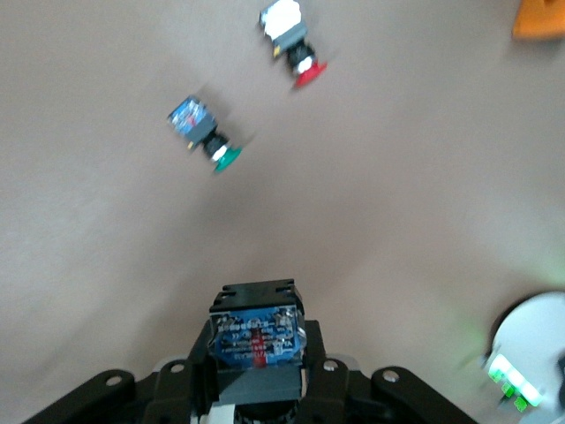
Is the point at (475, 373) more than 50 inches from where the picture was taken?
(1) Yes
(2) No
(2)
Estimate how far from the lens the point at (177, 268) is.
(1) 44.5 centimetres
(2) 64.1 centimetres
(1)
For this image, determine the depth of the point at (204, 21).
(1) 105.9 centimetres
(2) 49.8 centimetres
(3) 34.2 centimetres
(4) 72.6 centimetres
(3)
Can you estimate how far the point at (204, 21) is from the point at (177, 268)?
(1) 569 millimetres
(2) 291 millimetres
(2)
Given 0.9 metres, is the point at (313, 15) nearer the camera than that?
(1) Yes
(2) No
(1)
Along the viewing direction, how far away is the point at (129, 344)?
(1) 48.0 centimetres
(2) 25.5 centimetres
(1)
